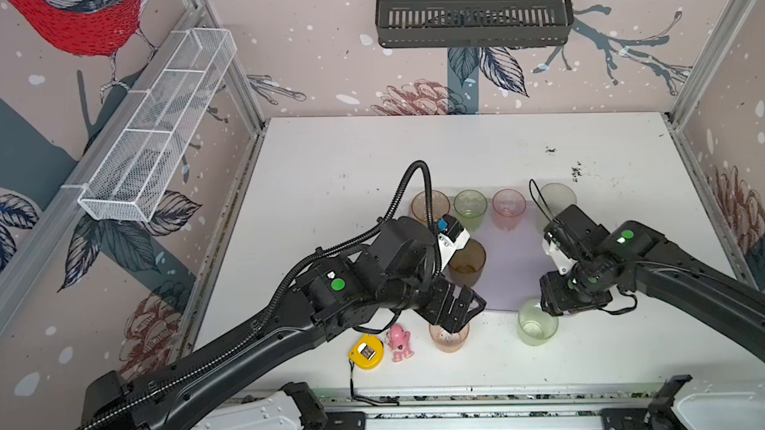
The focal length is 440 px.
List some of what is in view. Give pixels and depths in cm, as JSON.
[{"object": "pink clear glass", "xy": [509, 207], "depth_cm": 103.4}]
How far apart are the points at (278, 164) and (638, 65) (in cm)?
97.0
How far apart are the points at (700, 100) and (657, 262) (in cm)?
82.5
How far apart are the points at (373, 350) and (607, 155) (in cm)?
74.0
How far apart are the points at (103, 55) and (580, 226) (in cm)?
81.6
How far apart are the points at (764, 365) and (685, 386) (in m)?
0.230
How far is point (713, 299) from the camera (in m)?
0.489
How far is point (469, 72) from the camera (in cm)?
116.4
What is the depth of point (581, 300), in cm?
69.6
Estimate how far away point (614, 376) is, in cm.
80.8
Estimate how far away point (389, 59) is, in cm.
112.6
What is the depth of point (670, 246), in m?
0.561
